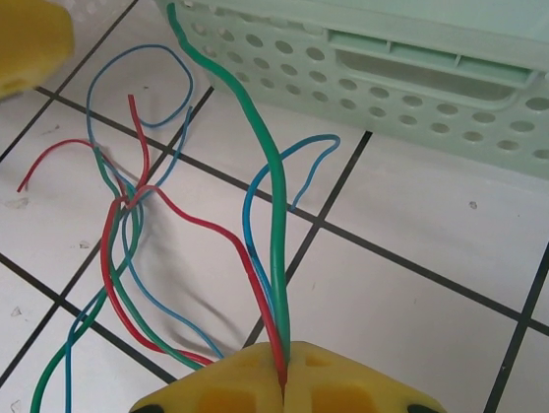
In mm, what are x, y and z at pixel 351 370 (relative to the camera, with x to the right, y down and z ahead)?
(15, 32, 74)

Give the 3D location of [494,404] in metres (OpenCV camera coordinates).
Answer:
(0.089, 0.080, 0.152)

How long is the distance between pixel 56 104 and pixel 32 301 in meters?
0.13

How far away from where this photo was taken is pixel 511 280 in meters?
0.17

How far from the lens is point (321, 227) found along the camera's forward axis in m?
0.19

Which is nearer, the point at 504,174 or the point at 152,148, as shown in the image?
the point at 504,174

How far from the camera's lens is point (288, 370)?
2.92 inches

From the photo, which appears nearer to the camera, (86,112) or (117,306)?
(117,306)

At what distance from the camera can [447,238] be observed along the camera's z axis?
182mm

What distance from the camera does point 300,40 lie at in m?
0.16

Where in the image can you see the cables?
(275, 207)

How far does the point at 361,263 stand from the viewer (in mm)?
184

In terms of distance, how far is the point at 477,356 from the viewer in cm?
16.0

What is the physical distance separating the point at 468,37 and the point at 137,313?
0.18 m

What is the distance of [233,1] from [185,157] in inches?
3.81

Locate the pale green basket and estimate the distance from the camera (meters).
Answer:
(403, 59), 0.138 meters

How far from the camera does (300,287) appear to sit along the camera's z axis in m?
0.18

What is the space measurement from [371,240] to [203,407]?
0.441 feet

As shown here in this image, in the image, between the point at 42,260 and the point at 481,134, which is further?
the point at 42,260
